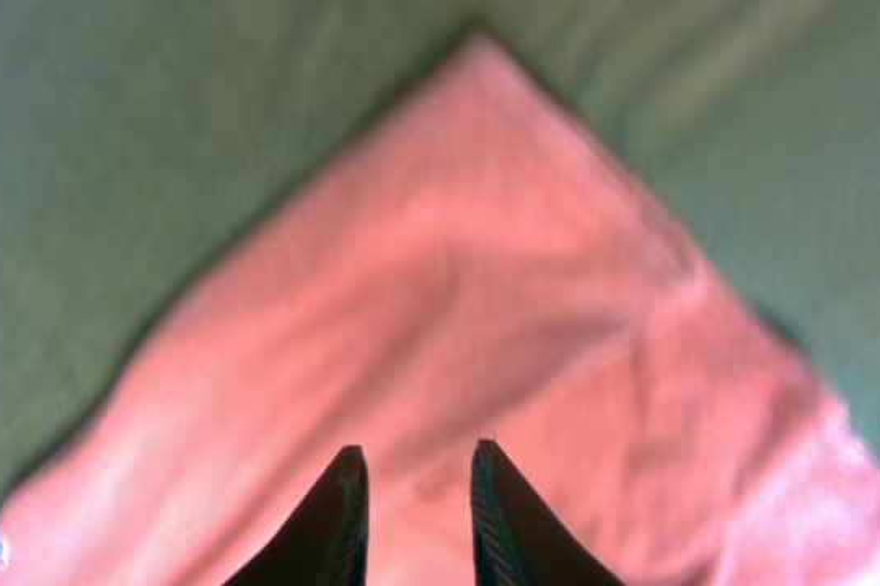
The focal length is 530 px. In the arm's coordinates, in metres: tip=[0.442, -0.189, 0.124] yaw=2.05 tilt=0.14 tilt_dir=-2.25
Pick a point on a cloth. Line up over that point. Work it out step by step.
Cloth: at (473, 295)
Where the gripper would land: (435, 282)
Offset right in the image ≈ 0.016 m
Offset up in the image ≈ -0.005 m
Image right, in the arm's axes = (cos(yaw), sin(yaw)) = (cos(2.05), sin(2.05)) = (-0.461, 0.887)
Image up, in the arm's axes = (-sin(yaw), cos(yaw)) = (-0.887, -0.461)
Move = offset right × image right + offset up × image up = 0.016 × (-0.461, 0.887) + (-0.005) × (-0.887, -0.461) = (-0.003, 0.016) m
Goal = tip + move = (0.442, -0.189) + (-0.003, 0.016) = (0.439, -0.173) m
Length of the move = √((-0.003)² + 0.016²) = 0.016 m
Lined up already (within 0.02 m)? 0.016 < 0.02, so yes
